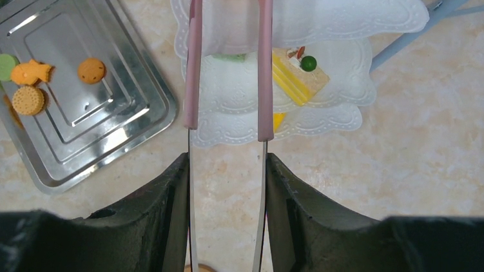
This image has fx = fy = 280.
Q: If the camera pans right, does the orange round @ (91,69) leave the frame later or earlier than whatever is at the centre right now?
A: Earlier.
Q: If the green round @ (4,62) were turned to face away from the orange round @ (91,69), which way would it face in the image, left or right?
A: Left.
Q: If I flick the green round @ (4,62) sideways toward whichever left-or-right border of the image is closest, does it go left or right?
A: Left.
